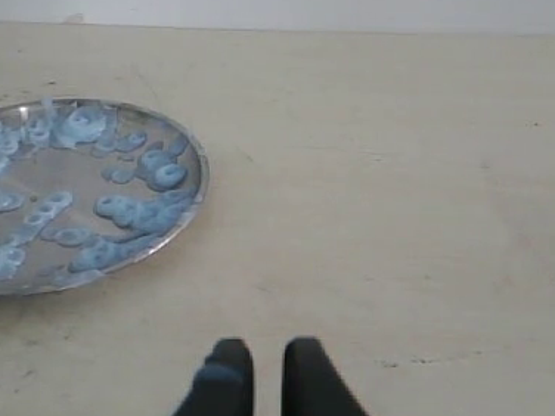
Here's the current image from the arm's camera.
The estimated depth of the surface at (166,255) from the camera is 0.408m.
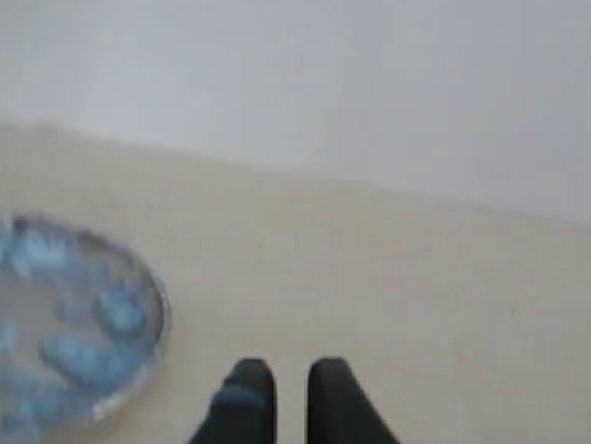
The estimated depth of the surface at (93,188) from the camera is 0.615m.
